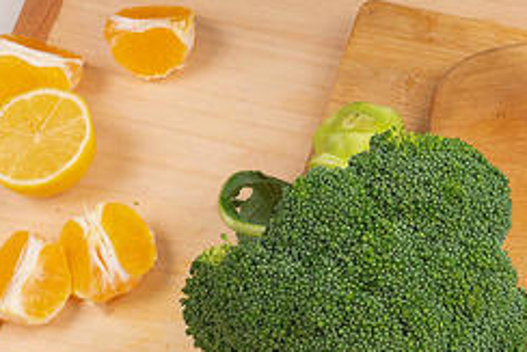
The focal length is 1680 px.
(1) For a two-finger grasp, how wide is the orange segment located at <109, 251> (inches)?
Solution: 1.8 inches.
